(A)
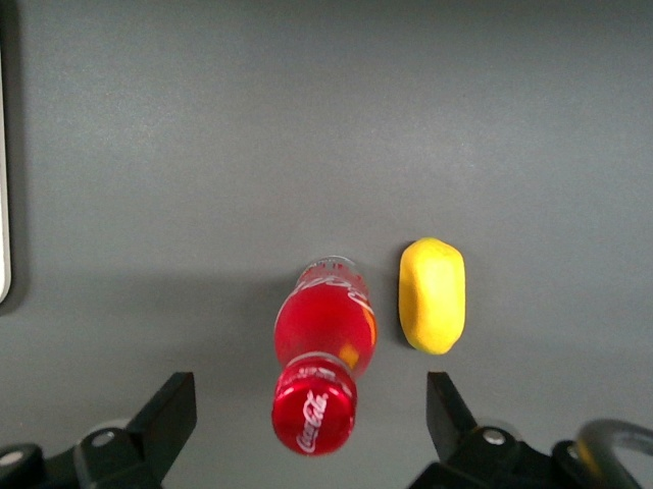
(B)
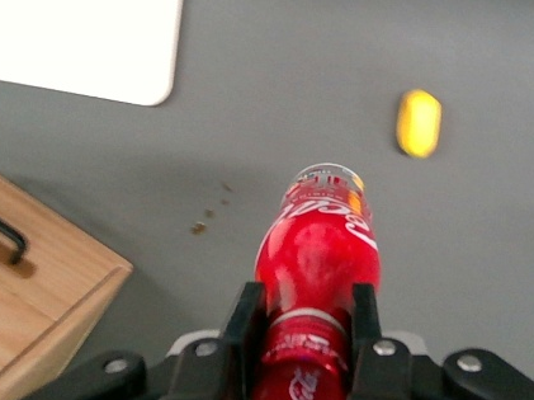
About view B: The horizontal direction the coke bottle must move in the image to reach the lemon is right.
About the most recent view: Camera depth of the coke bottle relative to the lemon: closer.
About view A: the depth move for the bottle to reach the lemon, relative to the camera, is farther
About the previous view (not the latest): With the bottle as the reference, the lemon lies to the right in the picture.
